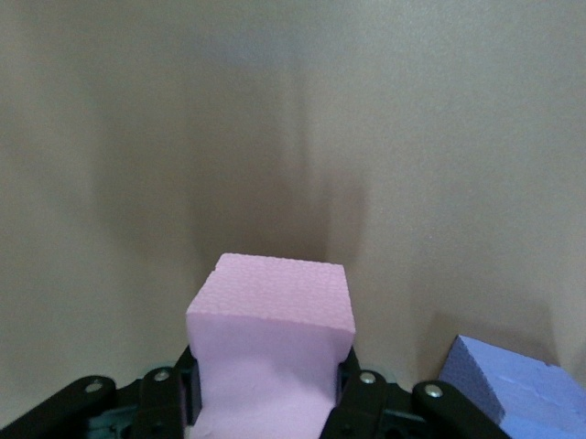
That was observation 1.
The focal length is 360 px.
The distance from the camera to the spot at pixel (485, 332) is 20 cm.
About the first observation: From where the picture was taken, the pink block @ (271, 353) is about 13 cm away.
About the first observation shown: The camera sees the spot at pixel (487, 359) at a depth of 18 cm.
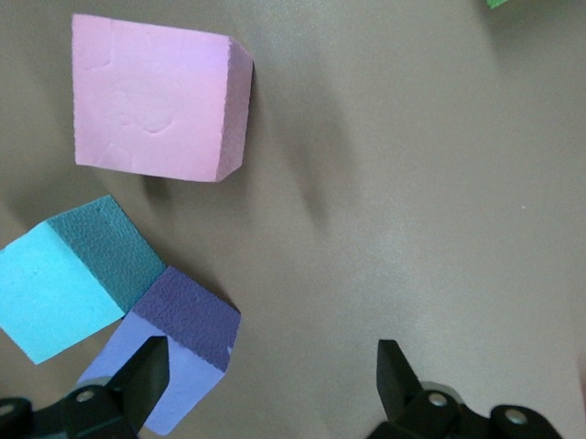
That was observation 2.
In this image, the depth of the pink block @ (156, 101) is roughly 15 cm.
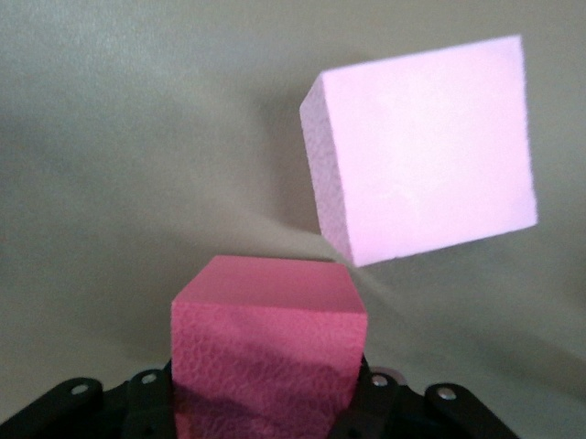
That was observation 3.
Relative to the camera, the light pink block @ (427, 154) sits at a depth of 10 cm.
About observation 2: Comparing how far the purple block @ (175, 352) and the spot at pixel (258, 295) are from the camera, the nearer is the purple block @ (175, 352).
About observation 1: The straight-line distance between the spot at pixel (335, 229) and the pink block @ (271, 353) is 8 cm.
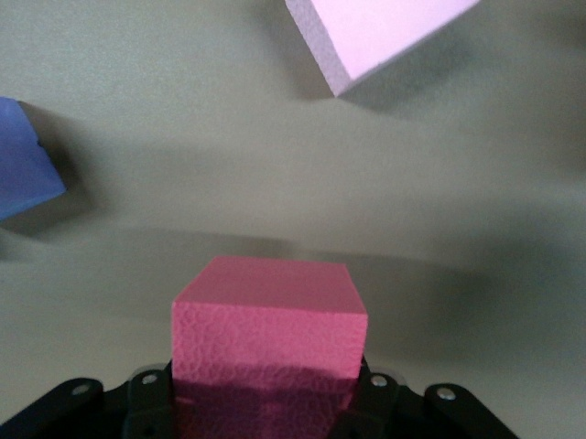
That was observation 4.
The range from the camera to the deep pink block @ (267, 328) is 11 cm.
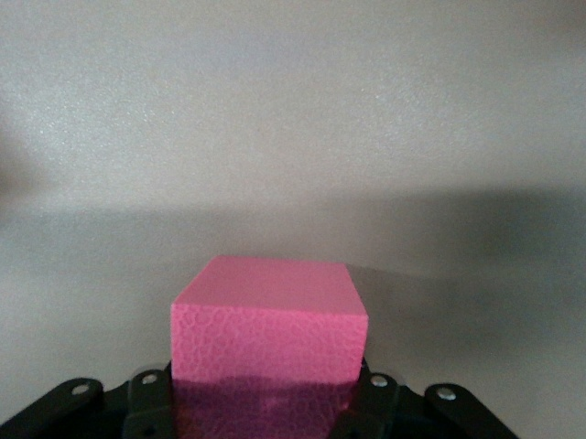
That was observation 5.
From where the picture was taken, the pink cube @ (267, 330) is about 11 cm away.
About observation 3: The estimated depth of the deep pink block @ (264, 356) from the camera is 11 cm.
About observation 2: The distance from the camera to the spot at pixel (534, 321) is 24 cm.
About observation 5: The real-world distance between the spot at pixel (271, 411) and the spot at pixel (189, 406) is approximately 3 cm.
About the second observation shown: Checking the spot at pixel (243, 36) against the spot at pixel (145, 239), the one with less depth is the spot at pixel (243, 36).
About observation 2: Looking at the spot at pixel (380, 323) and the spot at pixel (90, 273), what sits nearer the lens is the spot at pixel (90, 273).
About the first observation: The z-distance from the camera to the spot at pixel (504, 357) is 19 cm.
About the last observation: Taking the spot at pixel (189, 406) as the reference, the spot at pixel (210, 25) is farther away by 3 cm.
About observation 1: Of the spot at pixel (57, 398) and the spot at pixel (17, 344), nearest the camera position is the spot at pixel (57, 398).
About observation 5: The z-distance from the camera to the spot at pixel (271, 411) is 11 cm.
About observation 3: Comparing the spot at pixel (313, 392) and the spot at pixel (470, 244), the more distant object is the spot at pixel (470, 244).
